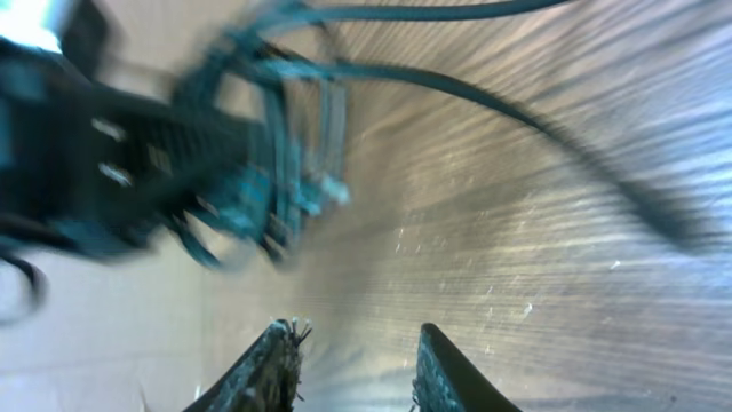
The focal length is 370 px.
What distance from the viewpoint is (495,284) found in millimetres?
183

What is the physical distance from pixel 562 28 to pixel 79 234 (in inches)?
8.62

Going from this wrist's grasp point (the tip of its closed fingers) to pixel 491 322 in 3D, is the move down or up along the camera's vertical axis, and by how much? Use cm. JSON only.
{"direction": "down", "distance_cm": 2.4}

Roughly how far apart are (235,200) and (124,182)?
4.8cm

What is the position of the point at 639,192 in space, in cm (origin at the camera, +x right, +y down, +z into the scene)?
(10.0, -0.4, 13.3)

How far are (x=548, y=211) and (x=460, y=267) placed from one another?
0.06 m

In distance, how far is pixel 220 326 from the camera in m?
0.68

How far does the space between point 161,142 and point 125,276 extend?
0.74 metres

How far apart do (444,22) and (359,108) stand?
3.87 inches

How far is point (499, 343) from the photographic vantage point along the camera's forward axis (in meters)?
0.18

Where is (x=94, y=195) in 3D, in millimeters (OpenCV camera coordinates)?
(-106, -3, 145)

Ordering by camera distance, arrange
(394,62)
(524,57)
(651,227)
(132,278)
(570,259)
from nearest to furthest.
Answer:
(651,227) < (570,259) < (524,57) < (394,62) < (132,278)

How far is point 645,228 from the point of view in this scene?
0.13 metres

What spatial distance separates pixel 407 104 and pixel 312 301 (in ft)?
0.68

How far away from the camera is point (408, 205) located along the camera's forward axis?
9.54 inches

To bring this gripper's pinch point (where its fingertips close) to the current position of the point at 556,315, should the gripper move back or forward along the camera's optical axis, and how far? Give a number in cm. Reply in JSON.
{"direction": "forward", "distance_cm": 6.3}

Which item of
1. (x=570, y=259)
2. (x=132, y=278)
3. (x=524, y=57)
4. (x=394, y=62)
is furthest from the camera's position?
(x=132, y=278)

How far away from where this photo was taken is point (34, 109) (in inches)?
5.45

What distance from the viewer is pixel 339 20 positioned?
13.32 inches

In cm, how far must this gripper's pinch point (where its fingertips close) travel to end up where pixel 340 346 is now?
23.1

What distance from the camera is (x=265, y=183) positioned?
0.19m

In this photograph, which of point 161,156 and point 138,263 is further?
point 138,263

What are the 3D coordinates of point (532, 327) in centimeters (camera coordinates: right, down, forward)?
(7.6, 5.6, 16.6)

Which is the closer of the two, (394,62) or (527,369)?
(527,369)

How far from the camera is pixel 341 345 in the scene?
0.31 meters

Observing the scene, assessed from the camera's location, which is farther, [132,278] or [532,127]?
[132,278]

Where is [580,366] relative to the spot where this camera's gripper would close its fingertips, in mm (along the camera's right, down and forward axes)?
(88, 31, 53)
